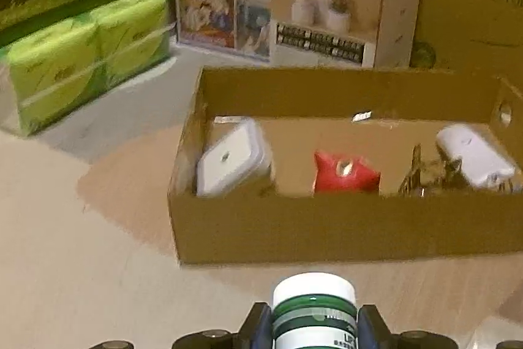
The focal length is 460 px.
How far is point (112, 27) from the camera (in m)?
0.496
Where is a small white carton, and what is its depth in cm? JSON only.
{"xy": [348, 2], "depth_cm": 43.2}
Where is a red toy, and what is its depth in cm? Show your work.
Pixel: (345, 176)
Opposite edges: (316, 172), (379, 173)
Apparent size = √((379 − 316)² + (173 − 172)²) = 63 px
Actual size ≈ 4.4 cm
Depth = focal length × actual size / apparent size = 460 × 4.4 / 63 = 32.1 cm
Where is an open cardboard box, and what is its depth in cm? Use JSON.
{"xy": [378, 232], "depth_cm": 31.6}
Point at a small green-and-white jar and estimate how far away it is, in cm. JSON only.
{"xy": [314, 328], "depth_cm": 13.6}
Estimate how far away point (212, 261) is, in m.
0.320
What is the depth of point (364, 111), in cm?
49.2
